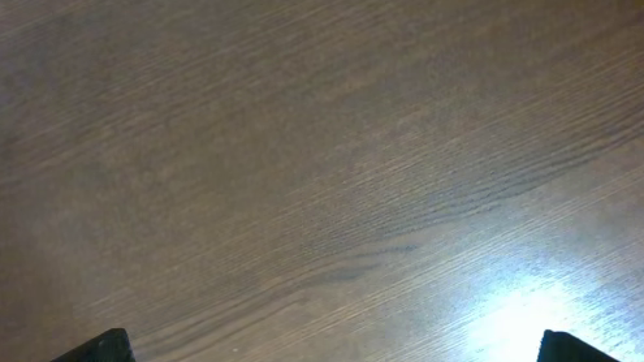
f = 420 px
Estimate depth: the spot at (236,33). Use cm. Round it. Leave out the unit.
33
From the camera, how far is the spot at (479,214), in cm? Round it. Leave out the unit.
34
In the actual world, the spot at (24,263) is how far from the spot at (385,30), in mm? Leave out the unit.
331
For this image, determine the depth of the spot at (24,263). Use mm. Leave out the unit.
324
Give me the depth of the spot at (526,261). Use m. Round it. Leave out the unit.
0.34
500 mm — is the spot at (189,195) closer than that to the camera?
Yep.
